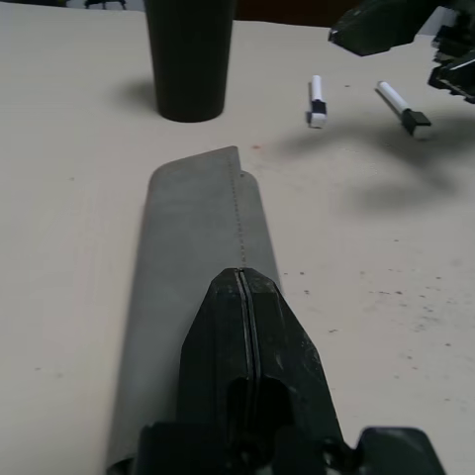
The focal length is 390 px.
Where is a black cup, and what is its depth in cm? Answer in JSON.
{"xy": [191, 32], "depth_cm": 27.2}
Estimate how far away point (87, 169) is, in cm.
26.6
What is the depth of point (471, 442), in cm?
13.0
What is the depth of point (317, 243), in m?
0.208
